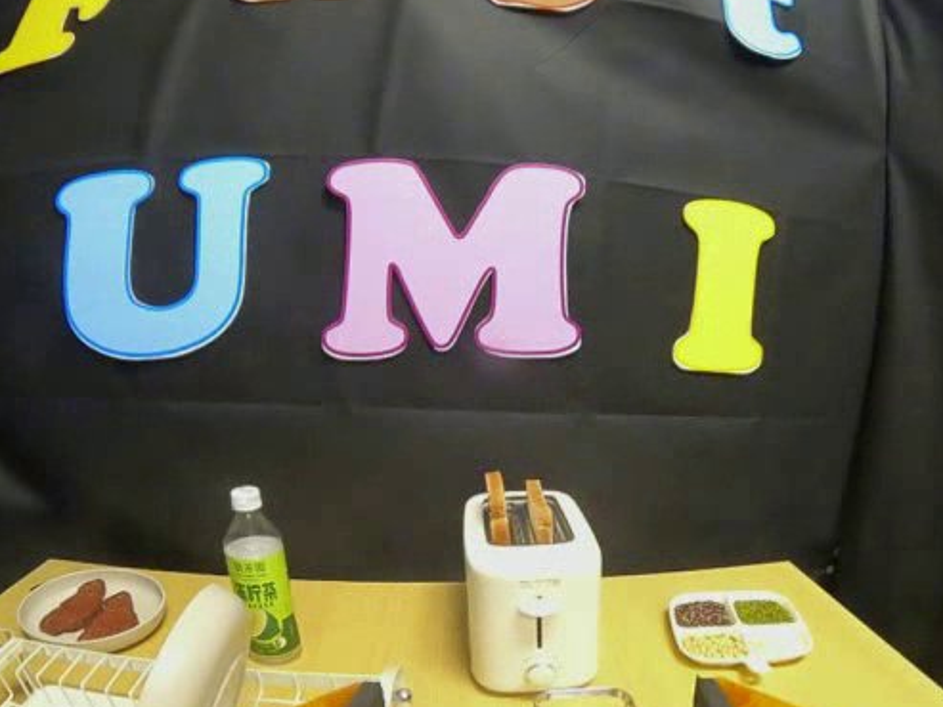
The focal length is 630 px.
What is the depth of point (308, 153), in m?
0.711
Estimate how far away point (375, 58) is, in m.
0.697
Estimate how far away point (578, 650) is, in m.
0.545
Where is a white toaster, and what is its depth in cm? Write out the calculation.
Position in the image: (530, 578)
Opposite edges: (467, 594), (599, 588)
Size in pixels = sqrt((599 - 467)^2 + (594 - 588)^2) = 132 px
Actual size: about 11.4 cm
Depth = focal length * actual size / size in pixels = 630 * 11.4 / 132 = 54.4 cm
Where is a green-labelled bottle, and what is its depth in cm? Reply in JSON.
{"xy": [259, 558], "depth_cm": 54.0}
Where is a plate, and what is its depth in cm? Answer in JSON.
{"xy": [46, 597], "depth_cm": 57.3}
